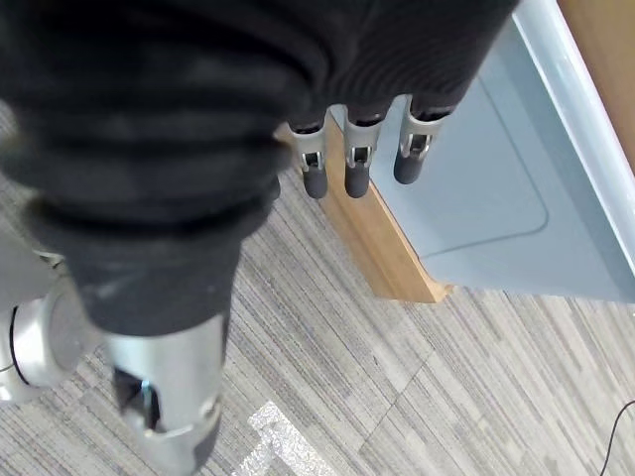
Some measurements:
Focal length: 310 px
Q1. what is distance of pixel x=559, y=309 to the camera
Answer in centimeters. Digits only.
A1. 112.2

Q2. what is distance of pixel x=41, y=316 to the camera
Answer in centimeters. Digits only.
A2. 26.5

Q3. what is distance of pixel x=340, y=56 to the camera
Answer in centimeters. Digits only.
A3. 7.9

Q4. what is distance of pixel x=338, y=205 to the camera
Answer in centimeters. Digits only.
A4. 72.4

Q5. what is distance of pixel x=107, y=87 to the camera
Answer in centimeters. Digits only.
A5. 6.4

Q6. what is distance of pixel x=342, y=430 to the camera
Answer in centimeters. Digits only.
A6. 76.1

